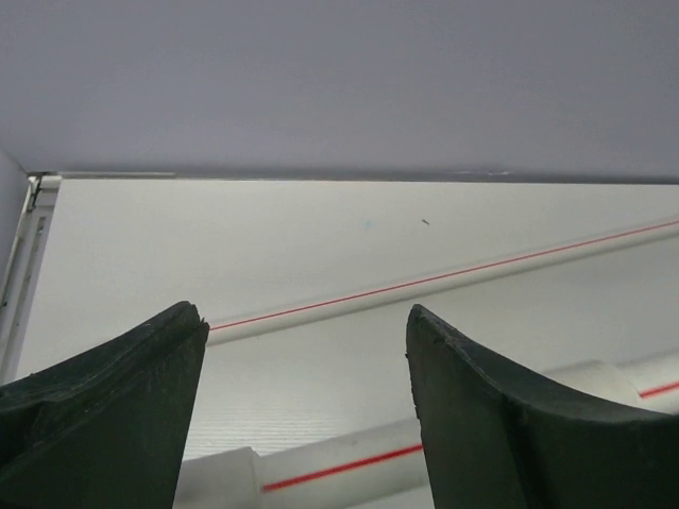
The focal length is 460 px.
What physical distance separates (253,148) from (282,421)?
0.361m

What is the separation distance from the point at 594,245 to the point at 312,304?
43.4 centimetres

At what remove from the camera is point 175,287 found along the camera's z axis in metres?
0.594

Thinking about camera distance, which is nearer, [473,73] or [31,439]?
[31,439]

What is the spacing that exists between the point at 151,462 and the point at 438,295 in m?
0.561

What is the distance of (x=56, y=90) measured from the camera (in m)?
0.520

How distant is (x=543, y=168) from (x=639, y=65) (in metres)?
0.197

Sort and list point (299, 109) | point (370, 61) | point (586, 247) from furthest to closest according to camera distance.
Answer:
1. point (586, 247)
2. point (299, 109)
3. point (370, 61)

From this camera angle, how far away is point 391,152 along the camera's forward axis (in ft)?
2.178

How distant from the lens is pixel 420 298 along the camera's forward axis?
62.9 centimetres

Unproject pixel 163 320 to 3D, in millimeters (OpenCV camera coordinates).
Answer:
(-47, 18, 121)

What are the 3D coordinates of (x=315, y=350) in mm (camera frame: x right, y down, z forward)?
(-31, 120, 579)

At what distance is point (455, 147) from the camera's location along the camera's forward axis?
26.15 inches

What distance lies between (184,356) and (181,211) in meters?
0.556

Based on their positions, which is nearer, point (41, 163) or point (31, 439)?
point (31, 439)

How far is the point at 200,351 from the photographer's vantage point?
0.144 meters

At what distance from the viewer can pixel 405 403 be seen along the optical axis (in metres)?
0.565

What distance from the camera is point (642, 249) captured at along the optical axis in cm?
71.7

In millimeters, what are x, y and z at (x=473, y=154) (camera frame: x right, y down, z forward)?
(193, -145, 681)

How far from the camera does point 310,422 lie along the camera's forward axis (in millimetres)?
541

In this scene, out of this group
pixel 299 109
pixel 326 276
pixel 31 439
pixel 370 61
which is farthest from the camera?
pixel 326 276

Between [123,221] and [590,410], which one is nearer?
[590,410]

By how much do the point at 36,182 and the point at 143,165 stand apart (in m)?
0.164
